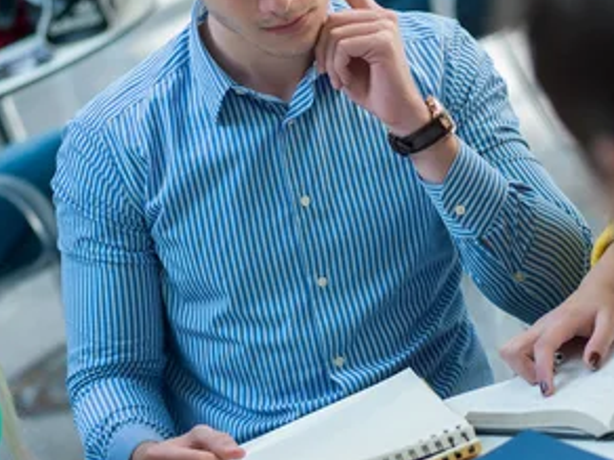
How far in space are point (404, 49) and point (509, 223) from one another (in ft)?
0.87

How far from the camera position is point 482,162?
1.86 metres

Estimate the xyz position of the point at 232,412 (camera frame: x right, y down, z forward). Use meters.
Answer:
(-0.10, 0.24, 2.04)

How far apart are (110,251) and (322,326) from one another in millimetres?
286

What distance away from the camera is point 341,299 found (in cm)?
199

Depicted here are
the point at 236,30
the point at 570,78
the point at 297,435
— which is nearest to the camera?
the point at 570,78

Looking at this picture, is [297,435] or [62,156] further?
[62,156]

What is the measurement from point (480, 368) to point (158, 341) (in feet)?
1.39

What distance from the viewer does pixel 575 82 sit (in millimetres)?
739

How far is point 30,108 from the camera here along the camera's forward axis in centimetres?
640

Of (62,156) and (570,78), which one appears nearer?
(570,78)

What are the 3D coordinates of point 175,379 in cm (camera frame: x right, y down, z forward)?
(-17, 20, 209)

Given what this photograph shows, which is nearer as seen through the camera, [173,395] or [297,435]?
[297,435]

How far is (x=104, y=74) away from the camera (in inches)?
249

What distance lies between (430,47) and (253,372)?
1.54 feet

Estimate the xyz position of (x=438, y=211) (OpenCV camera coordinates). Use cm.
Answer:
(16, -2, 193)

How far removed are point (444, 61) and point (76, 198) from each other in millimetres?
502

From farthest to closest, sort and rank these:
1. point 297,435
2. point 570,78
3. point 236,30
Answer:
point 236,30 → point 297,435 → point 570,78

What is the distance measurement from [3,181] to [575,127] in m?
2.46

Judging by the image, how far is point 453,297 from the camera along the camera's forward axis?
206 cm

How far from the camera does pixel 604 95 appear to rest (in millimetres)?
723

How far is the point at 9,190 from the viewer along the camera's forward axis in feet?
10.4

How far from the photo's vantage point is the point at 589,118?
0.74 m
